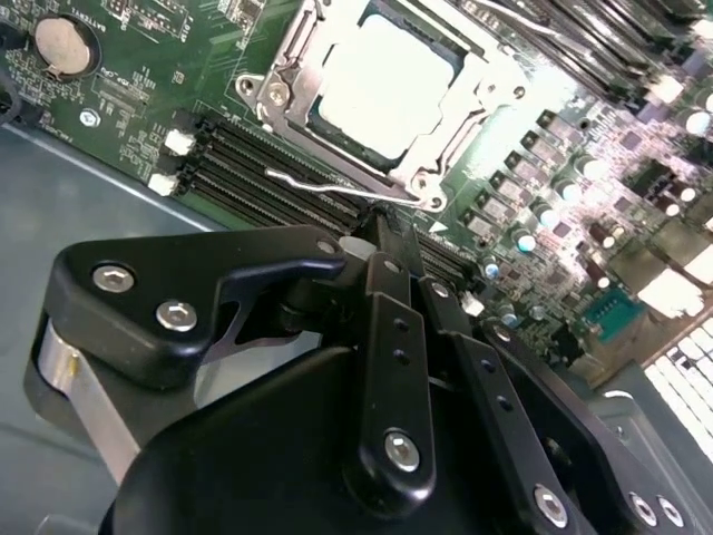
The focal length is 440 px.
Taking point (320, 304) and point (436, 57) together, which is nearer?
point (320, 304)

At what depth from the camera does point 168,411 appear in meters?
0.070

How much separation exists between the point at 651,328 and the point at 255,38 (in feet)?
0.712

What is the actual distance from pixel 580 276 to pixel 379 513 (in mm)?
196

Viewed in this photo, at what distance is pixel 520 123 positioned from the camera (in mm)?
184

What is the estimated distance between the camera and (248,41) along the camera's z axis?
0.171 metres

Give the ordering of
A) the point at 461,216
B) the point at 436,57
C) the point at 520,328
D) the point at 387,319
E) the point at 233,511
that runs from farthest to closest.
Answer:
the point at 520,328
the point at 461,216
the point at 436,57
the point at 387,319
the point at 233,511

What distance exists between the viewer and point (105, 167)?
19.6 centimetres

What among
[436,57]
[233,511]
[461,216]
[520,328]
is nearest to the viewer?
[233,511]

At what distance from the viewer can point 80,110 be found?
0.186 meters

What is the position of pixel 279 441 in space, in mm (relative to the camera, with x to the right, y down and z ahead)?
(-11, 27, 66)

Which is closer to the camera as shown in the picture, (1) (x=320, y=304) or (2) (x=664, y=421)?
(1) (x=320, y=304)

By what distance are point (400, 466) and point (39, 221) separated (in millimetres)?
204

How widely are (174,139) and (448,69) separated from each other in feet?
0.360

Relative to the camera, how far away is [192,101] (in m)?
0.183

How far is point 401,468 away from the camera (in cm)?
6.2

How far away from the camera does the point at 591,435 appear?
94mm

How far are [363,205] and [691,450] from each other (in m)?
0.163

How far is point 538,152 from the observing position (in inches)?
7.20

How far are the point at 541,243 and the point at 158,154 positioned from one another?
0.182 m

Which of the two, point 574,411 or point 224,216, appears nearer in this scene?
point 574,411

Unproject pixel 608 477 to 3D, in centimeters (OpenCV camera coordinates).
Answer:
(4.9, 4.1, 8.4)

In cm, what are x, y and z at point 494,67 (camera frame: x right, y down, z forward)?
(5.4, -7.6, 17.1)
